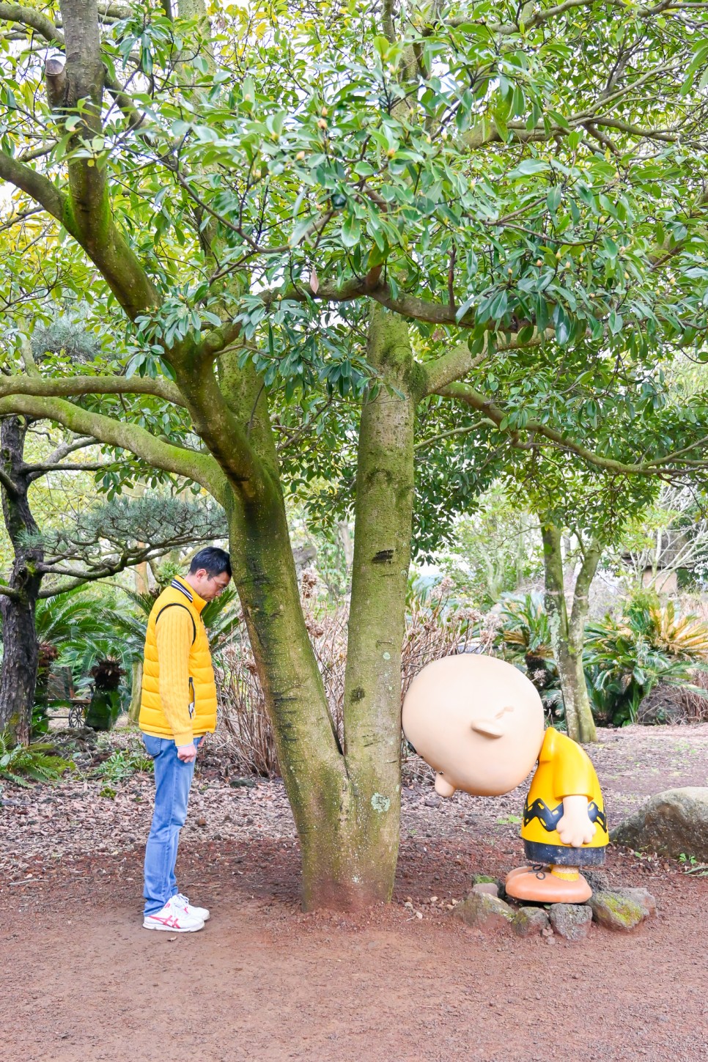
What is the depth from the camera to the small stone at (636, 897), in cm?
384.2
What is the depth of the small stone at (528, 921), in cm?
359.4
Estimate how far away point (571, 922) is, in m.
3.594
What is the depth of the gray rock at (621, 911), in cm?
369.9
